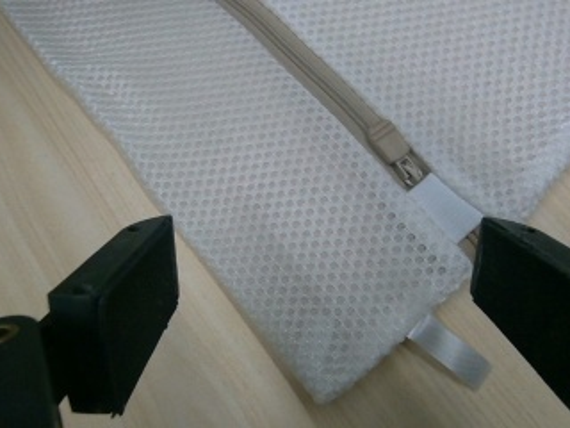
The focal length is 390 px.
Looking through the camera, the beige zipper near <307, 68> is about 0.16 m away.
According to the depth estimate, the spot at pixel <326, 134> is 0.15 m from the camera.
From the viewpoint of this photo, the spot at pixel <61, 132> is 0.17 m away.
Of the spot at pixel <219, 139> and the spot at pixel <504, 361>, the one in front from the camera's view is the spot at pixel <504, 361>.
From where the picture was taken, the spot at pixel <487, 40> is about 0.15 m away.
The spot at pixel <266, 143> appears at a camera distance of 0.15 m.
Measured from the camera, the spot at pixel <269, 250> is 0.15 m away.
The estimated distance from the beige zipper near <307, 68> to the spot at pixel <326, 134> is 0.03 m.
